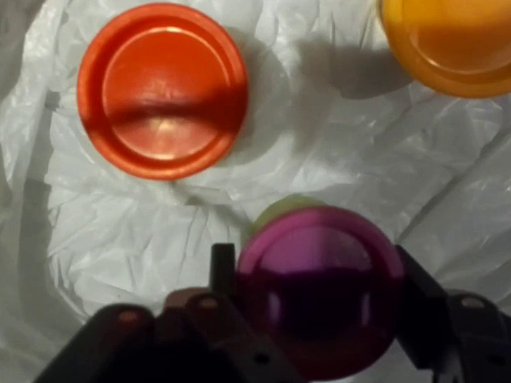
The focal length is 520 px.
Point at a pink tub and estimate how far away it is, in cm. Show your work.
Location: (321, 293)
Opposite edges: (260, 221), (387, 348)
Size in pixels = √((387 - 260)² + (348 - 221)²) = 180 px
Physical size ≈ 5.1 cm
Depth = focal length × physical size / size in pixels = 520 × 5.1 / 180 = 14.7 cm
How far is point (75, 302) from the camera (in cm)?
24.2
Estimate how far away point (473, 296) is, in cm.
12.7
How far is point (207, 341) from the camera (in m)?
0.108
